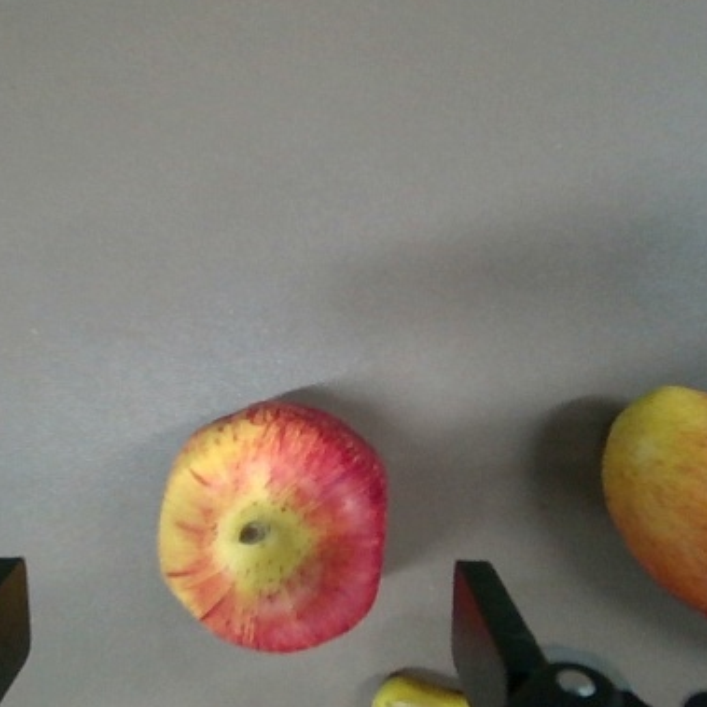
How far is the apple seen at 275,526 in front of your fingers, counting only the direction they point, in meters? Just the number.
0.035
How far is the apple seen at 275,526 displaced sideways from the gripper fingers, in meters? Just the number. Positive means right.
0.007
